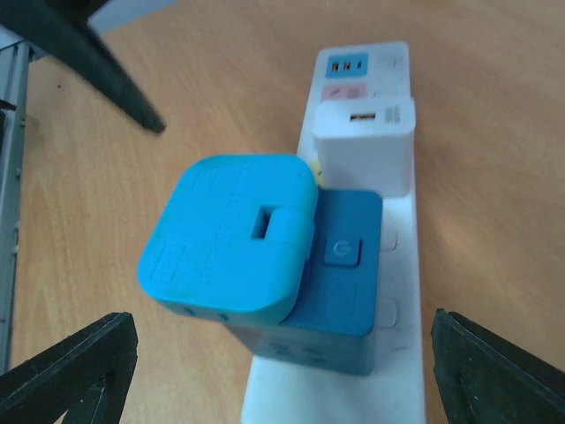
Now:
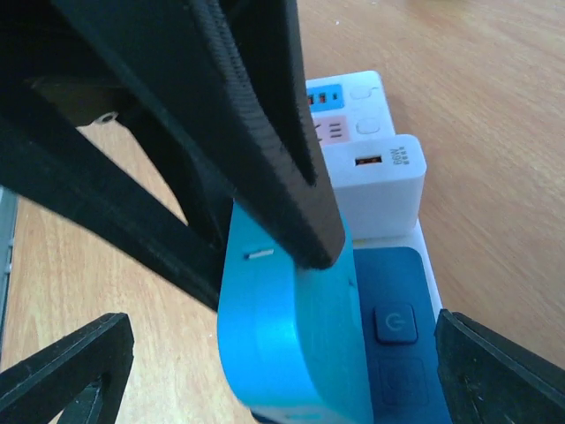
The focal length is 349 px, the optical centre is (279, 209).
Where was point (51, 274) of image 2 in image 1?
[57, 251]
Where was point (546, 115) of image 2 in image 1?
[530, 83]
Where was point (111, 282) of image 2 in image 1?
[115, 255]
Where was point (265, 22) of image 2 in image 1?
moved
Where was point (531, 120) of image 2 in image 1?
[517, 88]
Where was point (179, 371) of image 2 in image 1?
[182, 332]
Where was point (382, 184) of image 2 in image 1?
[367, 139]
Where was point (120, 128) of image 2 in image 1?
[118, 114]
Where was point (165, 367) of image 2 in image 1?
[168, 329]
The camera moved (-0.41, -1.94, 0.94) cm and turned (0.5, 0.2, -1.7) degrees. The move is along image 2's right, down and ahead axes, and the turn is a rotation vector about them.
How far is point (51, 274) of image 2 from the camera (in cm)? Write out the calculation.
In image 1: (57, 251)
Lens distortion: small
With the camera's turn undone = (57, 251) rotated by (-0.5, -0.2, 1.7) degrees = (54, 248)
Parallax in y = 248 - 274 = -26 px
Pixels from centre = 248 - 209 = 39 px
Depth = (focal length * move down - pixels from centre * move ahead) / parallax = (349 * (-1.94) - 39 * 0.94) / (-26) = (-677.06 - 36.66) / (-26) = -713.72 / (-26) = 27.5 cm
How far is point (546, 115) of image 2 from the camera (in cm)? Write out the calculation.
In image 1: (530, 83)
Lens distortion: small
With the camera's turn undone = (530, 83) rotated by (-0.5, -0.2, 1.7) degrees = (531, 94)
Parallax in y = 94 - 115 = -21 px
Pixels from centre = 94 - 209 = -115 px
Depth = (focal length * move down - pixels from centre * move ahead) / parallax = (349 * (-1.94) - (-115) * 0.94) / (-21) = (-677.06 - (-108.1)) / (-21) = -568.96 / (-21) = 27.1 cm
